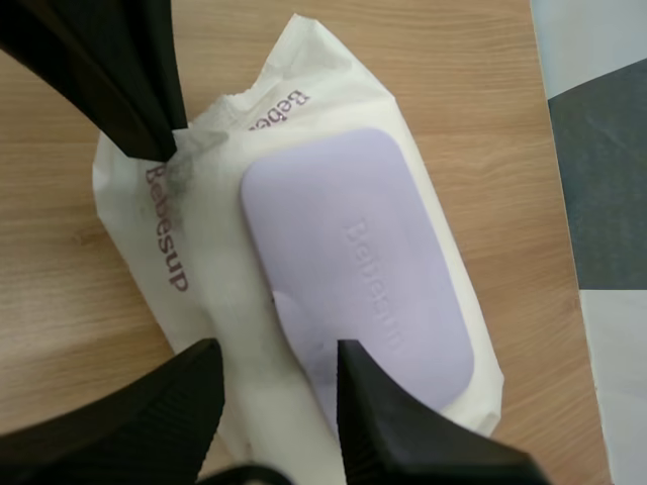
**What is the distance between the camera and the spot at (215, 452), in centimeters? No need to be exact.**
Approximately 18 centimeters

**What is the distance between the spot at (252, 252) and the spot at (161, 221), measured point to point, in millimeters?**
Approximately 38 millimeters

